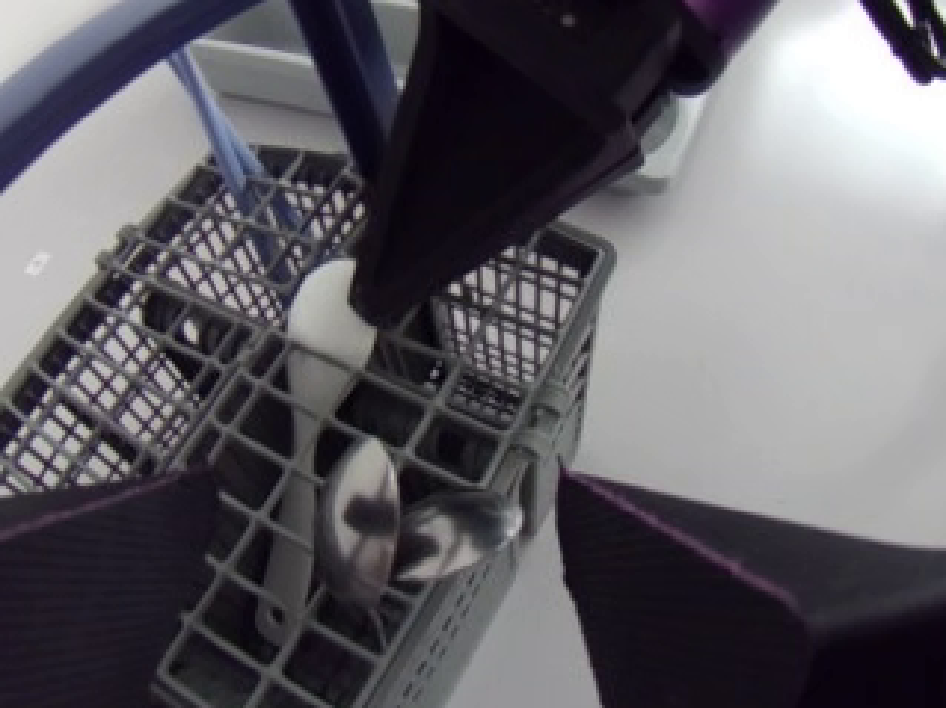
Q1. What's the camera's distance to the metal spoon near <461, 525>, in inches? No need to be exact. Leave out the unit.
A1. 5

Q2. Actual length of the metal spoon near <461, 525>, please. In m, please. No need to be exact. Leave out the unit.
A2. 0.02

